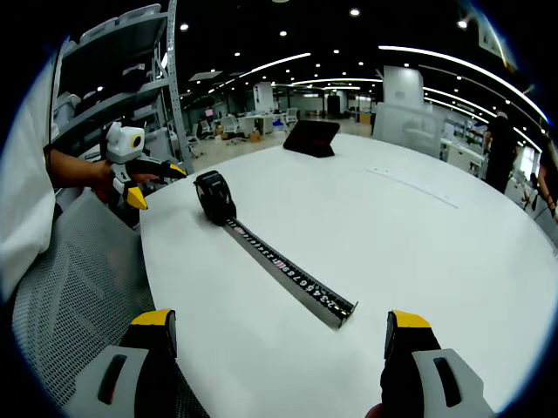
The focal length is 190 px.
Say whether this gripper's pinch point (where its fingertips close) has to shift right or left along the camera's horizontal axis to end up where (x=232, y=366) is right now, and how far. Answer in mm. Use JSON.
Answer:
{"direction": "left", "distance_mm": 50}

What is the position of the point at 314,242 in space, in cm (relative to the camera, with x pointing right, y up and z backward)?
(4.6, -3.0, -25.5)

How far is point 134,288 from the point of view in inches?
8.20

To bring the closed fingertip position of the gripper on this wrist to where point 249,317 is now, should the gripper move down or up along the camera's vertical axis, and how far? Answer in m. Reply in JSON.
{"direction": "down", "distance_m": 0.039}

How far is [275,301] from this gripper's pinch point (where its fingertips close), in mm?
66

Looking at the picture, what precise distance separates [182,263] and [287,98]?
6.44 metres

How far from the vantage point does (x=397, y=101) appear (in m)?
2.78

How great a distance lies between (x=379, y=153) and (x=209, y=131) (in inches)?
224.15

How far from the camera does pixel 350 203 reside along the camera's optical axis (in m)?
0.33

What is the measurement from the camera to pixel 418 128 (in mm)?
778

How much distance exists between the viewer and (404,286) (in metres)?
0.18

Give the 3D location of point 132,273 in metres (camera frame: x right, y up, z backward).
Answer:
(-0.256, -0.089, -0.230)

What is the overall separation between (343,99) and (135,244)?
21.798 feet

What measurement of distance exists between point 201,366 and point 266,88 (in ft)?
21.57

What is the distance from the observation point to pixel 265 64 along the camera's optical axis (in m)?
3.93

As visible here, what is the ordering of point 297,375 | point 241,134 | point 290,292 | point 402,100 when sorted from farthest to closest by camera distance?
point 241,134, point 402,100, point 290,292, point 297,375

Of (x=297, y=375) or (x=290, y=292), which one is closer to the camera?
(x=297, y=375)

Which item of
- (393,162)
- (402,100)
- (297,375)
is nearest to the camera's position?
(297,375)

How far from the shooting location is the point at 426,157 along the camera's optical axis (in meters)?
0.58

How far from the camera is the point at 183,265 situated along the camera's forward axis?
0.23 m

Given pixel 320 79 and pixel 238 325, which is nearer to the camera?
pixel 238 325

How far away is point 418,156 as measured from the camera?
1.911ft

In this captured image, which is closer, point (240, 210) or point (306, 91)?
point (240, 210)

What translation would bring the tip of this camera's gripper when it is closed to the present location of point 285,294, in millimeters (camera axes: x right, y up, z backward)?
(0, -20, -67)

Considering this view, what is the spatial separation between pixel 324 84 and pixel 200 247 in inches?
269.37

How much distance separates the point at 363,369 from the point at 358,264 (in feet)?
0.43

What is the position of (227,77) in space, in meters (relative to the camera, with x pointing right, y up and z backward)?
(-1.731, 4.633, -4.462)
